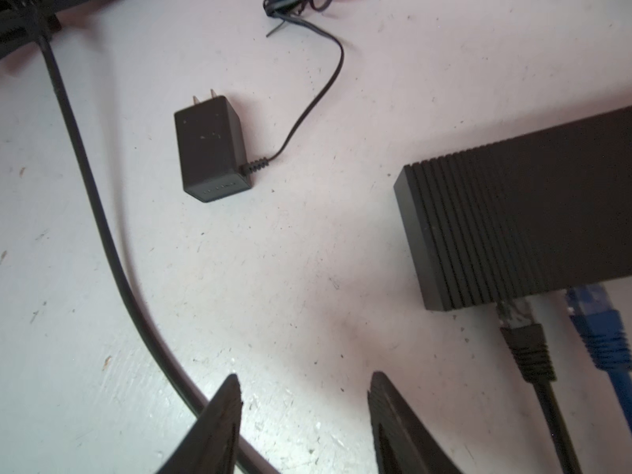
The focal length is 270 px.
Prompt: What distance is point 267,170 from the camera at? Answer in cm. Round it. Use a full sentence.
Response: In this image, the depth of point 267,170 is roughly 17 cm.

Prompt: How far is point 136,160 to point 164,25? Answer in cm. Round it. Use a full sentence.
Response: Measured in 3D, the distance from point 136,160 to point 164,25 is 11 cm.

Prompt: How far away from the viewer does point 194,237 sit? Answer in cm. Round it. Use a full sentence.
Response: The z-distance from the camera to point 194,237 is 17 cm.

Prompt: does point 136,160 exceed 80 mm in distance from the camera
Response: Yes.

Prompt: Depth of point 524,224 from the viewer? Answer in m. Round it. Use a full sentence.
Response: Point 524,224 is at a depth of 0.12 m.

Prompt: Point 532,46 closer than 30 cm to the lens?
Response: Yes.

